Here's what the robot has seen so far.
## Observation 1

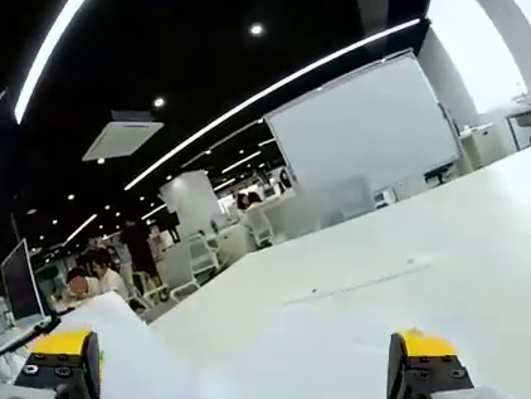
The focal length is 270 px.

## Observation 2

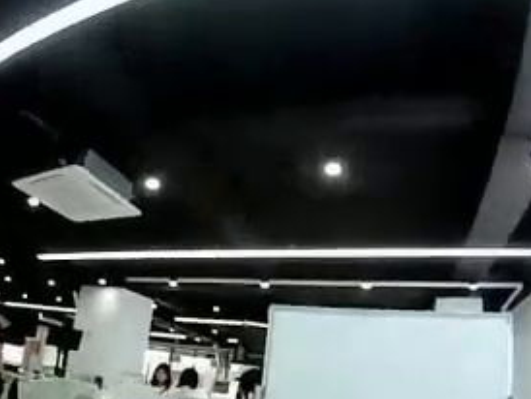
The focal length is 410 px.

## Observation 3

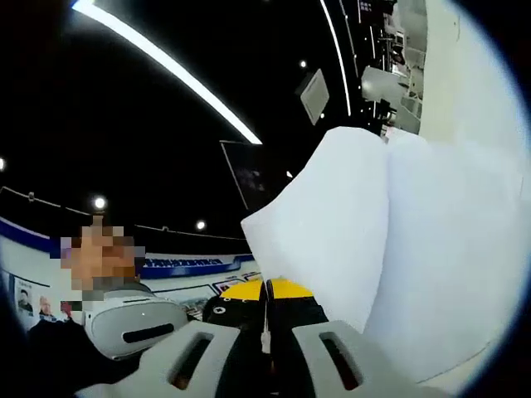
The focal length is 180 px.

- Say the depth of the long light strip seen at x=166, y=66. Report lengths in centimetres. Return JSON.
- {"result_cm": 104.8}
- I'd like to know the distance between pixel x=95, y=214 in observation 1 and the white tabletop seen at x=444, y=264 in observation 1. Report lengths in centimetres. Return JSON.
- {"result_cm": 603.9}
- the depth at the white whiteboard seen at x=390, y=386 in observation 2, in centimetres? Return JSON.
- {"result_cm": 124.4}
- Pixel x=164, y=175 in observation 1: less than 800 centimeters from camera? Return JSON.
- {"result": true}
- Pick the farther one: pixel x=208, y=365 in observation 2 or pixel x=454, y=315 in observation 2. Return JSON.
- {"result": "pixel x=208, y=365 in observation 2"}
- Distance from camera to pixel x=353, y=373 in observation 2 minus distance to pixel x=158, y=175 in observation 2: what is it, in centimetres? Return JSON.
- {"result_cm": -244.9}
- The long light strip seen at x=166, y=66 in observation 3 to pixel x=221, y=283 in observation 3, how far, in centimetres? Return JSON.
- {"result_cm": 271.9}
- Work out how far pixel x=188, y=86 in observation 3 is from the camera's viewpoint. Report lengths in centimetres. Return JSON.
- {"result_cm": 135.3}
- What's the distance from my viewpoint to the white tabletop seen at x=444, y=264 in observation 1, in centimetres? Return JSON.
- {"result_cm": 35.5}
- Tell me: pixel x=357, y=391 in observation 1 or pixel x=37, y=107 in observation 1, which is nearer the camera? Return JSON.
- {"result": "pixel x=357, y=391 in observation 1"}
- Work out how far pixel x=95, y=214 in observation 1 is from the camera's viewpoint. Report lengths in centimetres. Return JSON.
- {"result_cm": 488.2}
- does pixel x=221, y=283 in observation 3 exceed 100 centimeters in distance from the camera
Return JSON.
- {"result": true}
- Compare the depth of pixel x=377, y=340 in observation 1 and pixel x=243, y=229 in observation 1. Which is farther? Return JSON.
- {"result": "pixel x=243, y=229 in observation 1"}
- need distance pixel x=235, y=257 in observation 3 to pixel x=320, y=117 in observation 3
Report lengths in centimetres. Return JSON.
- {"result_cm": 369.3}
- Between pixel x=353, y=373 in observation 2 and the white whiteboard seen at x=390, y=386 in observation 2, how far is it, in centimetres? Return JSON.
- {"result_cm": 14.1}
